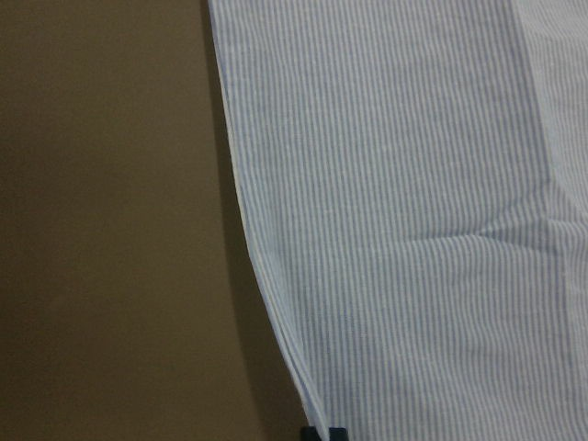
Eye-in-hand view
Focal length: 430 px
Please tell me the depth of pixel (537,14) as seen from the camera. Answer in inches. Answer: The depth is 7.7 in.
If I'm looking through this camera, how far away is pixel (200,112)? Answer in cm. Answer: The camera is 17.7 cm from pixel (200,112).
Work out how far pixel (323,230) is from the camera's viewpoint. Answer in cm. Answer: It's roughly 17.5 cm from the lens.
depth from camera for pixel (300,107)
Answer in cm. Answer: It's roughly 18.1 cm from the lens.
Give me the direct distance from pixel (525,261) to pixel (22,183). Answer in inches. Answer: It's about 8.1 in.
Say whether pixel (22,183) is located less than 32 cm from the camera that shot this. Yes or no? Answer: Yes
